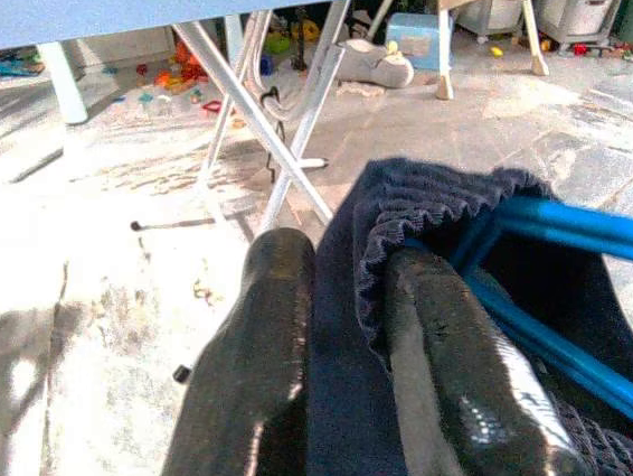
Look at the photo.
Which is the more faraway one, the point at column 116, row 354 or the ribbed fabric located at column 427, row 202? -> the point at column 116, row 354
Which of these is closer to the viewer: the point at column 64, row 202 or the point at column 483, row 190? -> the point at column 483, row 190
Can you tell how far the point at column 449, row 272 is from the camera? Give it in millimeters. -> approximately 78mm
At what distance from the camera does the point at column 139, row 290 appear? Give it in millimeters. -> approximately 1062mm
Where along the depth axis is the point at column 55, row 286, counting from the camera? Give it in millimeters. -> approximately 1074mm
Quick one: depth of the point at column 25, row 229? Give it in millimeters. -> approximately 1229mm
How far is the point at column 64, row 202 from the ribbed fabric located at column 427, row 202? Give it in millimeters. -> approximately 1429mm
